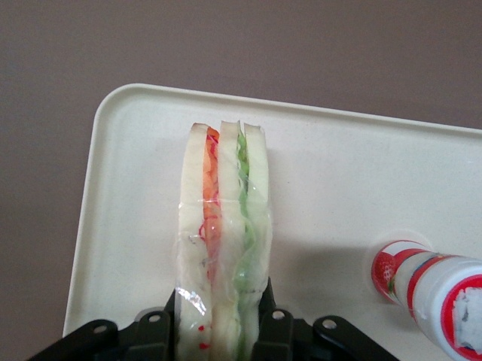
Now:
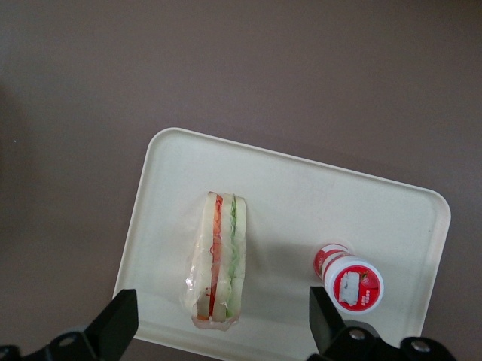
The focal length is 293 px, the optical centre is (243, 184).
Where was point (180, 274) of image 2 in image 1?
hidden
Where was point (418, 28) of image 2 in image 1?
out of view
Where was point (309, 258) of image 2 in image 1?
[363, 267]
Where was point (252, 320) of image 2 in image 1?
out of view
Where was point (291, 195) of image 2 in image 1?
[324, 171]
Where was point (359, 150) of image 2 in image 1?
[423, 92]
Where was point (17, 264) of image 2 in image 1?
out of view
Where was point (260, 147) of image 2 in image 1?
[270, 102]
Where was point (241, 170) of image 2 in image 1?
hidden
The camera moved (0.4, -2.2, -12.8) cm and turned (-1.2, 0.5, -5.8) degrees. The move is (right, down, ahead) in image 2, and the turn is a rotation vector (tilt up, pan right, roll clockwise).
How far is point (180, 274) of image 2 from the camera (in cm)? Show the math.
Same point in image 1: hidden, so can't triangulate
Estimated depth ≈ 35.8 cm
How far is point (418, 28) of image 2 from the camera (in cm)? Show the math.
Same point in image 1: out of view, so can't triangulate
Estimated depth ≈ 35.1 cm
